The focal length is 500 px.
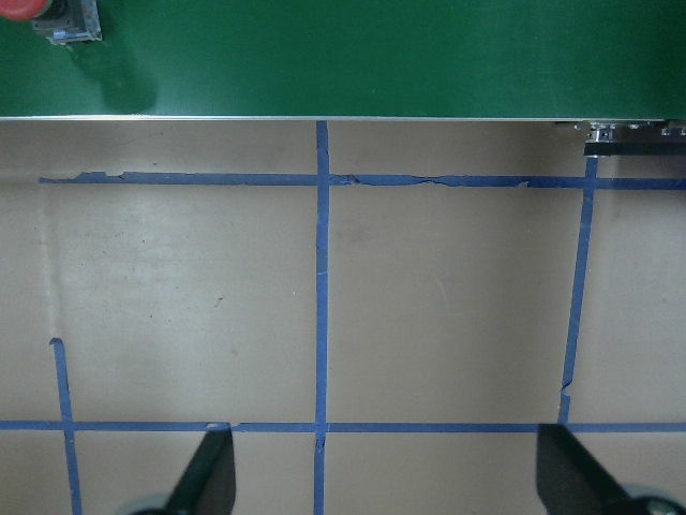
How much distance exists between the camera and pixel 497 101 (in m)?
0.35

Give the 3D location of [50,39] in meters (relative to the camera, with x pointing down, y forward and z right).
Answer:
(-0.148, 0.338, -0.205)

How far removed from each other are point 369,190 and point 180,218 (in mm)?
168

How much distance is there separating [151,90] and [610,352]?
454 mm

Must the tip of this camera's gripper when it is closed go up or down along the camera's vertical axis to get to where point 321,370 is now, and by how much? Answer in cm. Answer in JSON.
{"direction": "down", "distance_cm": 5.0}

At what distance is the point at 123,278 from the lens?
44.8 cm

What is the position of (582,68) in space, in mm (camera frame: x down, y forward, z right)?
(-132, 350, 165)

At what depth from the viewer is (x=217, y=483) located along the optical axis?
12.7 cm

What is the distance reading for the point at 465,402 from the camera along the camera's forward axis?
1.562 ft

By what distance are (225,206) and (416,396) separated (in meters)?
0.25

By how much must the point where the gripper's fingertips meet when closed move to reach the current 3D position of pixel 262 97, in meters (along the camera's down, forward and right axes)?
(-0.171, 0.189, -0.072)

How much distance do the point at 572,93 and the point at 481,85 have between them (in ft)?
0.22

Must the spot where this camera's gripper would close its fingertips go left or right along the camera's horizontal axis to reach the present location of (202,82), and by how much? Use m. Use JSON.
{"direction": "left", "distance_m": 0.114}

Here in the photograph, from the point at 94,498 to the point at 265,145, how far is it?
1.275 feet

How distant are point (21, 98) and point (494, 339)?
0.43 meters

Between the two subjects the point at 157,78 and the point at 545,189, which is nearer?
the point at 157,78

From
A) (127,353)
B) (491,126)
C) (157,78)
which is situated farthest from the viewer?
(127,353)

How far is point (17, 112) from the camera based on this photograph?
350 mm

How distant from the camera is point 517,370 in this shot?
470 millimetres

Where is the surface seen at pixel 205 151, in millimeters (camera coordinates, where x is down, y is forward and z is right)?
(-88, 426, -124)

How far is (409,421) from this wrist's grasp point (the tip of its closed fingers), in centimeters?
33.9

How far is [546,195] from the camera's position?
437mm

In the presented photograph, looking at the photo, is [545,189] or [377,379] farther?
[377,379]

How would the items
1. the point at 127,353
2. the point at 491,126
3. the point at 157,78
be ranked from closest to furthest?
the point at 157,78 < the point at 491,126 < the point at 127,353

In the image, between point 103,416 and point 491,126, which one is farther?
point 103,416

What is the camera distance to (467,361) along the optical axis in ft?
1.53

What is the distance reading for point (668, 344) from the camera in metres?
0.47
